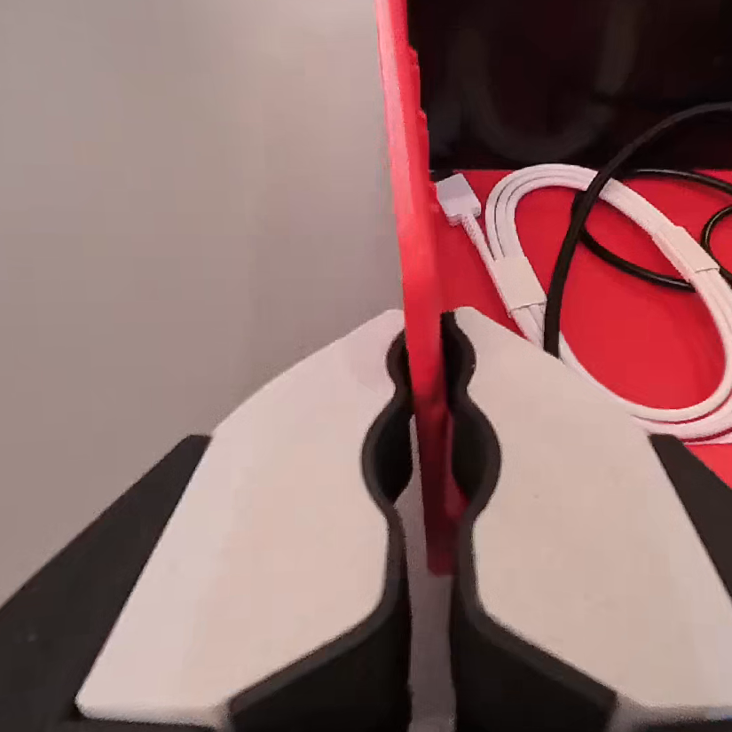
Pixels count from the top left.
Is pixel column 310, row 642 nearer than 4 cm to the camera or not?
No
